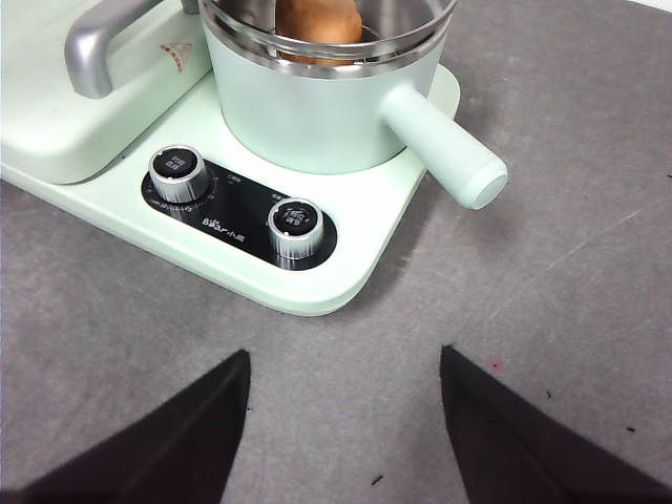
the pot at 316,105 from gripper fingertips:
19.0 cm.
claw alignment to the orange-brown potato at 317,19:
1.7 cm to the left / 9.9 cm up.
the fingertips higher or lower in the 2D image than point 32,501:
Higher.
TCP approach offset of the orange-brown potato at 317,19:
21.6 cm.
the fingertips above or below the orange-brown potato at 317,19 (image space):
Below.
